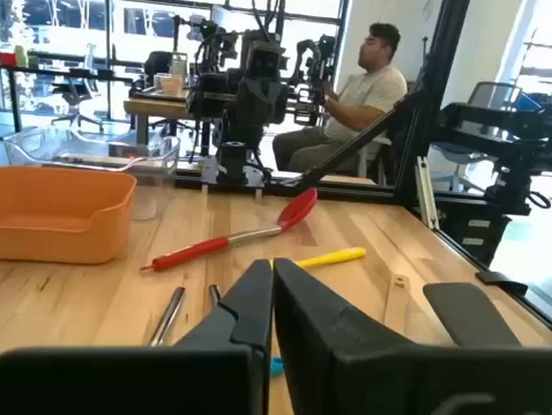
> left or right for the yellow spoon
Right, I think.
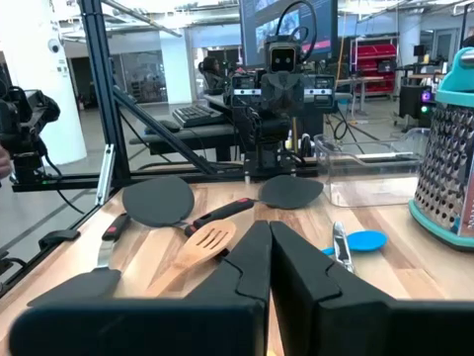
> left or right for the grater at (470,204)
Right, I think.
